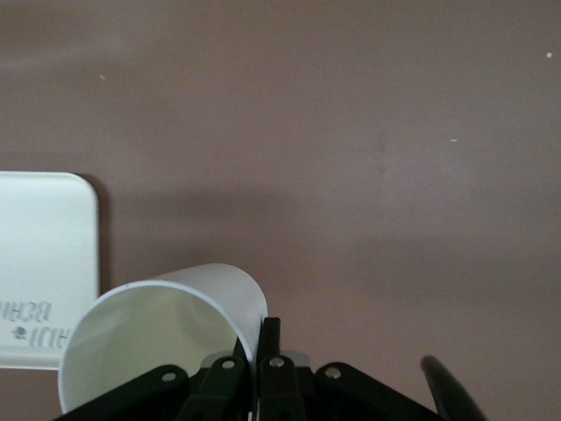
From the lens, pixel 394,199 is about 0.36 m away.
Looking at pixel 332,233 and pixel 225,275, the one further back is pixel 332,233.
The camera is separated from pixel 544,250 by 0.36 m.
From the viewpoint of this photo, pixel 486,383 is 0.37 m away.
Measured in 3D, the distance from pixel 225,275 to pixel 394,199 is 0.24 m.
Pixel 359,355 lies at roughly 0.37 m from the camera.
